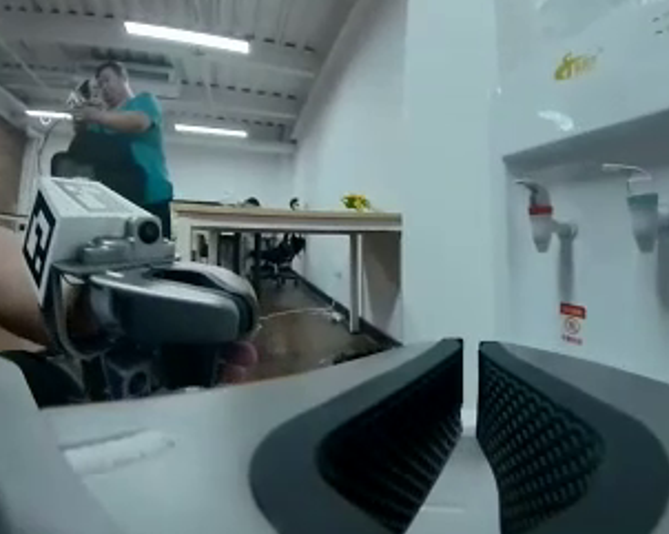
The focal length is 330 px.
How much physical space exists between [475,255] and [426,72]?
0.630 metres

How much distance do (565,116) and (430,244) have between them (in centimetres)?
70.3

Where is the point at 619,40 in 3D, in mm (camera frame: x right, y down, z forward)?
(234, -193, 172)

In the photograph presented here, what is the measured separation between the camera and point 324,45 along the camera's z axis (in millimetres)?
3714

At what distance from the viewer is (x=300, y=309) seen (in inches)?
136.59

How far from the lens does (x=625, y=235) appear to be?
0.233 m

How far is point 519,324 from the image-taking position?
0.370 m

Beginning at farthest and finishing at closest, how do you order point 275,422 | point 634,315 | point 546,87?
point 546,87
point 634,315
point 275,422

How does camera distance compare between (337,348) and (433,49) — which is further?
(337,348)

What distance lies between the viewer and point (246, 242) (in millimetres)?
4434

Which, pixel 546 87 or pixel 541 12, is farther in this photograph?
pixel 541 12

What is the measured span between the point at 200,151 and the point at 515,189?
6156 millimetres

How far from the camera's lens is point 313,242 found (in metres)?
4.320

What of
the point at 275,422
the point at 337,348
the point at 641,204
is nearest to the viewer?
the point at 275,422

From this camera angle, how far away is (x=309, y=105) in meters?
4.673

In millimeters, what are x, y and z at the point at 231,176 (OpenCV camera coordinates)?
(-1776, -1439, 5821)

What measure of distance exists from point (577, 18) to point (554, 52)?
0.084 meters

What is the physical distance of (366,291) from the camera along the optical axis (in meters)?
2.336

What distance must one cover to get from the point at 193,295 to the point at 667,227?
350mm

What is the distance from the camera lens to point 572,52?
22.4 centimetres

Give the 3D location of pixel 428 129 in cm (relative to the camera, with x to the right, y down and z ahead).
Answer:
(26.3, -40.9, 92.5)

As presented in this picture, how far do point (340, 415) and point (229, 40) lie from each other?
12.051 feet

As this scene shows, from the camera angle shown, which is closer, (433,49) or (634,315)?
(634,315)
